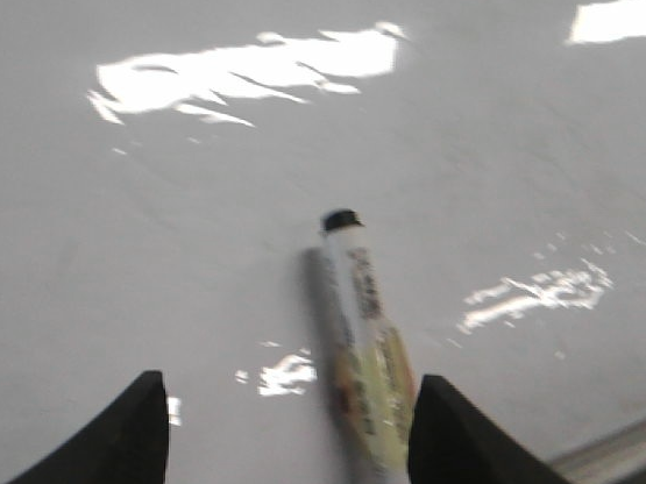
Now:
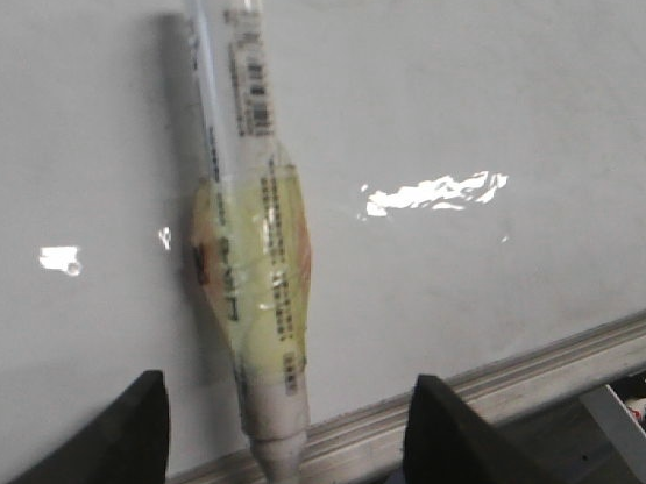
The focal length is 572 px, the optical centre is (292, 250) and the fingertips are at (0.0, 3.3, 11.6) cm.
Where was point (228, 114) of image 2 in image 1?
[355, 307]
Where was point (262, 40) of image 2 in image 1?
[372, 264]
